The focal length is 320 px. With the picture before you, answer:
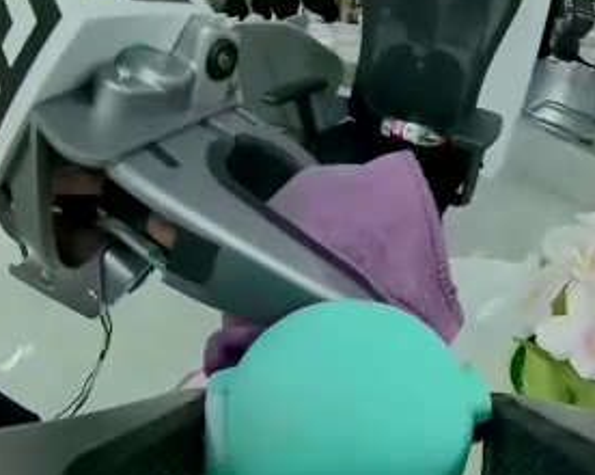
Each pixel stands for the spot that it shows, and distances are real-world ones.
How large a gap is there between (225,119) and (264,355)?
106mm

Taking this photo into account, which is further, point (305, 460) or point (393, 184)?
point (393, 184)

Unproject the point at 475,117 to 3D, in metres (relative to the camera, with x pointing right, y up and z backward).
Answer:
(0.409, 0.285, -0.669)

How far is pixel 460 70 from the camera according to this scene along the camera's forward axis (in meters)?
0.843

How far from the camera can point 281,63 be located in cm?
105.2

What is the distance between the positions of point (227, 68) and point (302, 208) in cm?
6.7

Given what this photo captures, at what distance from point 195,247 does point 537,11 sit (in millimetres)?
1827

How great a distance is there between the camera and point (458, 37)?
0.810 metres

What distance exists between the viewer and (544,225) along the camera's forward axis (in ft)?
4.305

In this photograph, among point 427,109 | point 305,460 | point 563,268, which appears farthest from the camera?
point 427,109

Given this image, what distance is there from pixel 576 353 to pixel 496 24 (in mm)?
985

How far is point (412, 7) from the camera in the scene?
85.8cm

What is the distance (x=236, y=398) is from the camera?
0.244ft

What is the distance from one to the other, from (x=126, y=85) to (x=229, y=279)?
0.224 ft

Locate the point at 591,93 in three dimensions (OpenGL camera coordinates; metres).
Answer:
(2.280, 1.167, -1.834)

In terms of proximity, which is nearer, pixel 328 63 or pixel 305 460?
pixel 305 460

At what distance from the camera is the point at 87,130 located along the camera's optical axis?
8.7 cm

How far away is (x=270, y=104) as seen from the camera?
0.900 m

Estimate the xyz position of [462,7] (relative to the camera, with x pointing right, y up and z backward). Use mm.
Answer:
(460, 685, -766)

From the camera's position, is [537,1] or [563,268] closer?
[563,268]

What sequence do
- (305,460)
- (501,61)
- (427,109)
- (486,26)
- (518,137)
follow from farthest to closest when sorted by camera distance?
1. (518,137)
2. (501,61)
3. (427,109)
4. (486,26)
5. (305,460)

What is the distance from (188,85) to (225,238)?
0.063 meters

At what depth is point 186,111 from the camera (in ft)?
0.403
